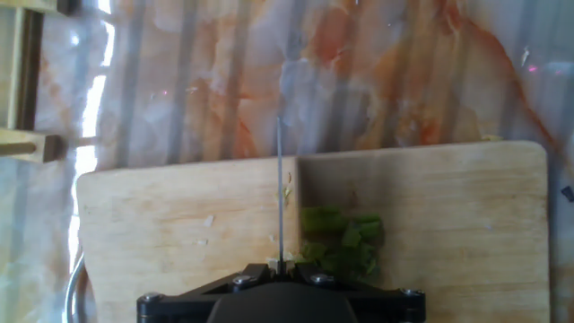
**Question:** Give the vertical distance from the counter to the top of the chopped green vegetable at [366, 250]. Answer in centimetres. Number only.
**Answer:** 2.7

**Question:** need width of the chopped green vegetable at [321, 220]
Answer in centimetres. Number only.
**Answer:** 1.7

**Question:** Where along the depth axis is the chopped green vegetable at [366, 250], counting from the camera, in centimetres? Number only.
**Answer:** 27.9

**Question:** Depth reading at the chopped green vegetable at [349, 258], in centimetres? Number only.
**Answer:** 28.1

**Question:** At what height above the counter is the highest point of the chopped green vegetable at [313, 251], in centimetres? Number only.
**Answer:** 3.1

